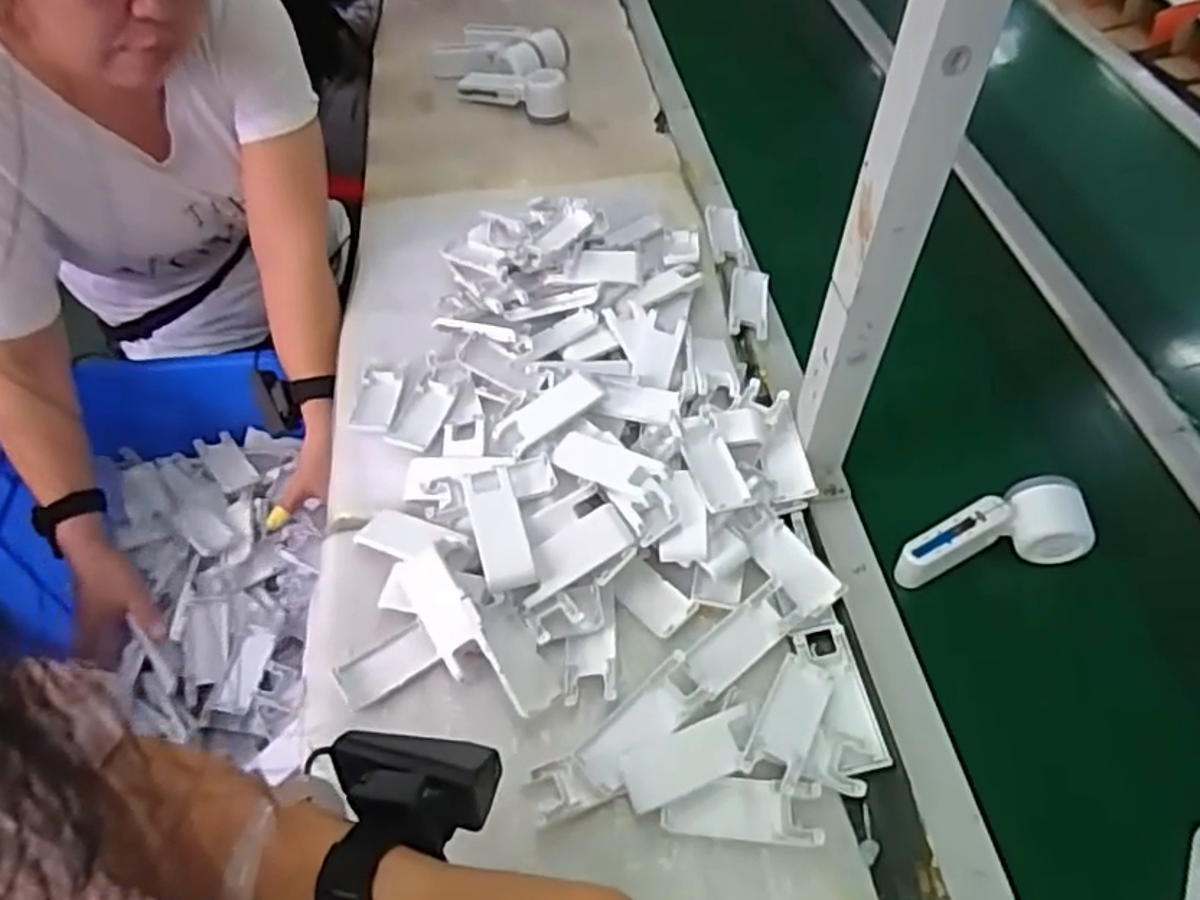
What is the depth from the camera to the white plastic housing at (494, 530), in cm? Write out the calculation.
Edges: (483, 472), (514, 589)
Actual span across the view: about 9.4 cm
Span in the image = sqrt((514 - 483)^2 + (589 - 472)^2) = 121 px
Focal length: about 810 px
Depth = focal length * actual span / span in the image = 810 * 9.4 / 121 = 62.9 cm
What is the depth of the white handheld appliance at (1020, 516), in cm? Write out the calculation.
Edges: (893, 570), (1096, 535)
Actual span across the view: about 16.7 cm
Span in the image = sqrt((1096 - 893)^2 + (570 - 535)^2) = 206 px
Depth = focal length * actual span / span in the image = 810 * 16.7 / 206 = 65.7 cm
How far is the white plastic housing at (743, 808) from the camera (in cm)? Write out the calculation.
Edges: (660, 816), (823, 830)
Actual span across the view: about 11.1 cm
Span in the image = sqrt((823 - 660)^2 + (830 - 816)^2) = 164 px
Depth = focal length * actual span / span in the image = 810 * 11.1 / 164 = 54.8 cm
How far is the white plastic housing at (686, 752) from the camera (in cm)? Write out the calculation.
Edges: (624, 781), (753, 721)
Actual span across the view: about 9.7 cm
Span in the image = sqrt((753 - 624)^2 + (781 - 721)^2) = 142 px
Depth = focal length * actual span / span in the image = 810 * 9.7 / 142 = 55.3 cm
